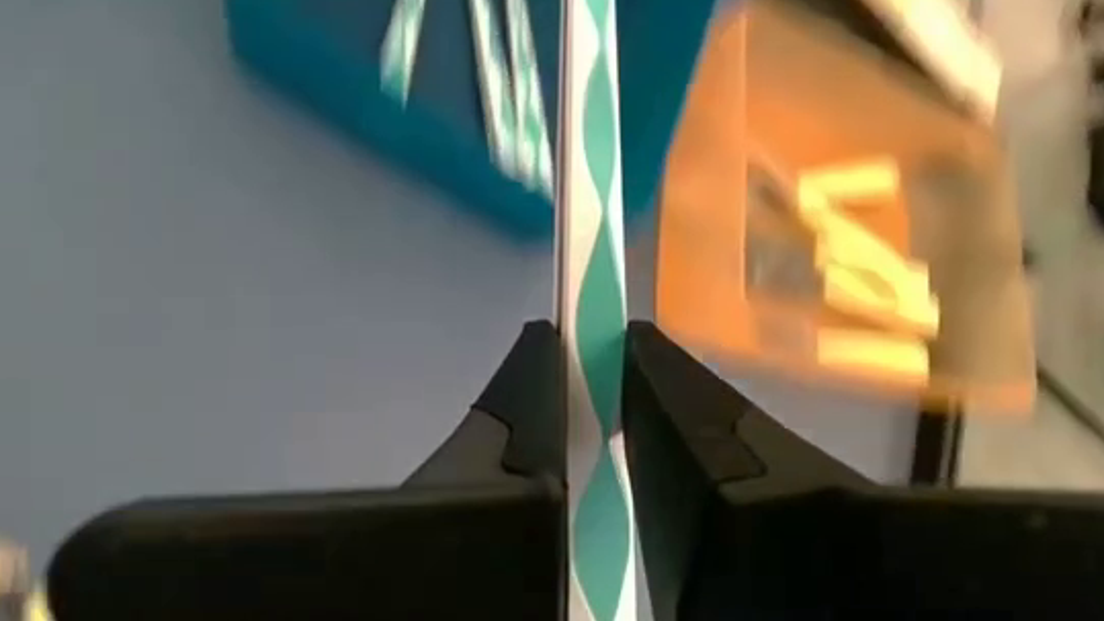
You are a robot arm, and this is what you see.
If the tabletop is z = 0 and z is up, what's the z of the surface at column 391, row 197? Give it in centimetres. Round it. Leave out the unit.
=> 0
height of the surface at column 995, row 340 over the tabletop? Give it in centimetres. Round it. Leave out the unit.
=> 4
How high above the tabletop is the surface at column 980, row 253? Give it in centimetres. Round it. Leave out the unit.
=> 4
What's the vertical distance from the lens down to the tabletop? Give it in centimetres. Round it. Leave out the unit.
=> 27
